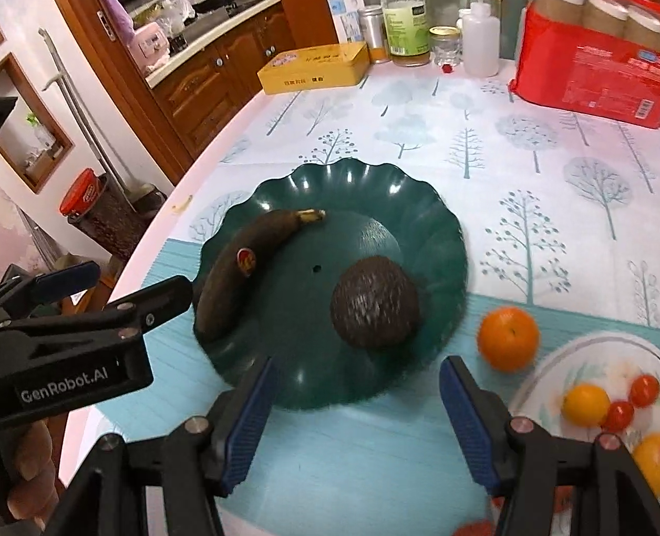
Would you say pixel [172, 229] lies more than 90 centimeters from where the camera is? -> no
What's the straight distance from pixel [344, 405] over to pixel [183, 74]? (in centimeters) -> approx. 139.4 centimeters
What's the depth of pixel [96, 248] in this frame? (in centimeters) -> approx. 120.9 centimeters
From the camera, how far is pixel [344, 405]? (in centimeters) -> approx. 21.8 centimeters
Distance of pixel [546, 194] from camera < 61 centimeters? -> yes
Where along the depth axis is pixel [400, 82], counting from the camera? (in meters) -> approx. 0.440 meters
